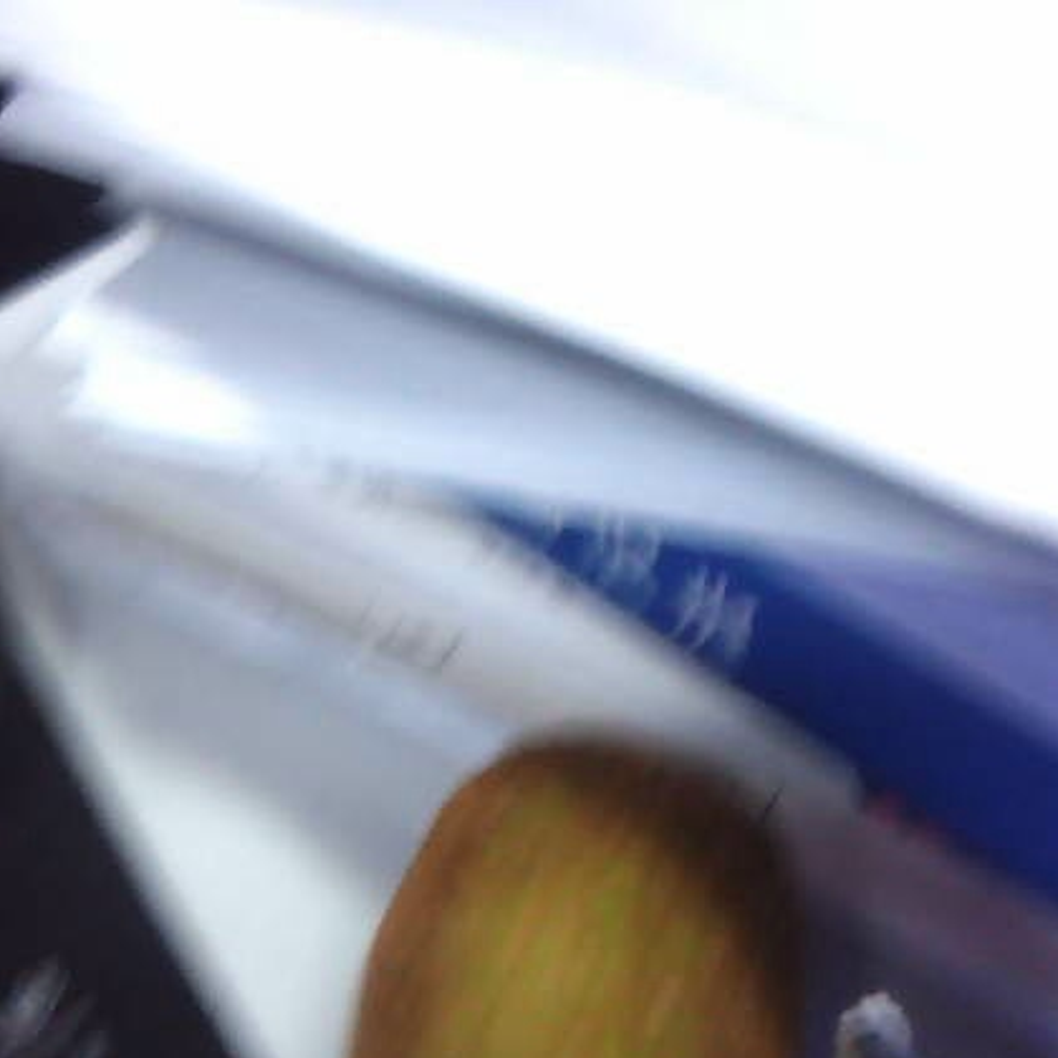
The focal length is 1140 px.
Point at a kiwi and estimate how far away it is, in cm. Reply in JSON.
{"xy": [574, 1041], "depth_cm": 12.2}
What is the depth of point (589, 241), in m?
0.12
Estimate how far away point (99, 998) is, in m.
0.19
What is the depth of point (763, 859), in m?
0.14
